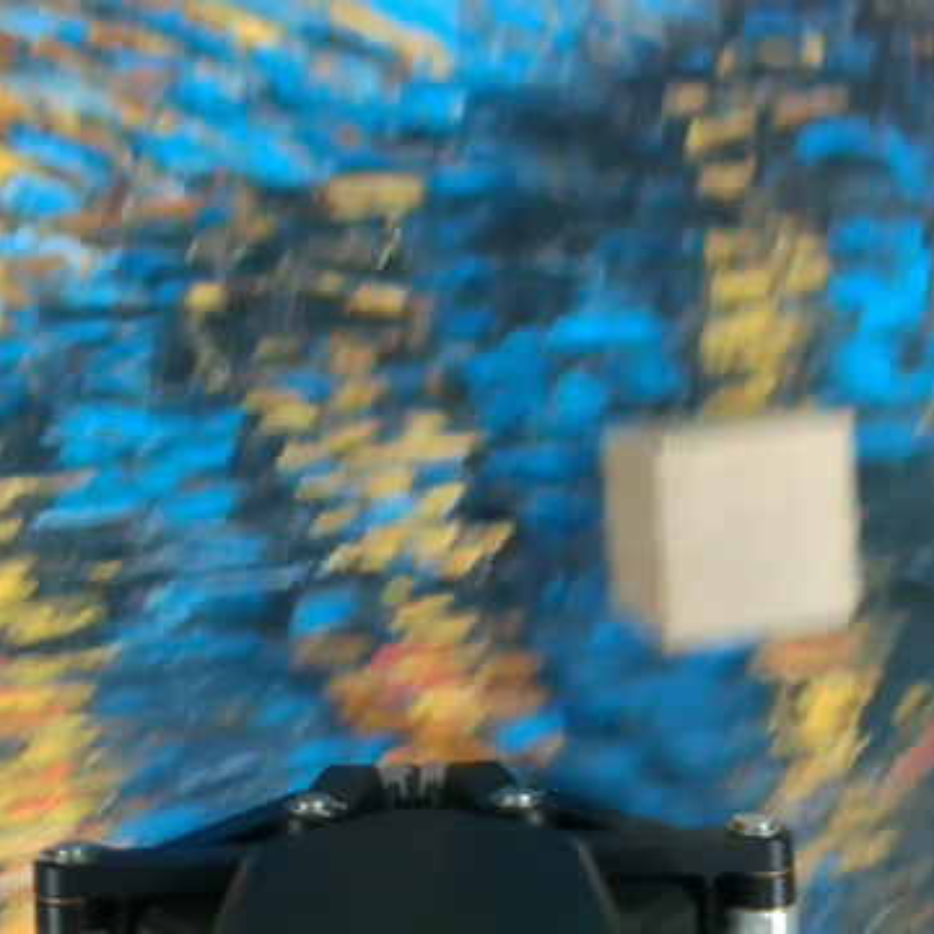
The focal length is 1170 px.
Query: I'd like to know the width of the block. Round it.
Result: ~3 in
Query: I'd like the distance from the camera to the block. Round it.
Result: ~14 in
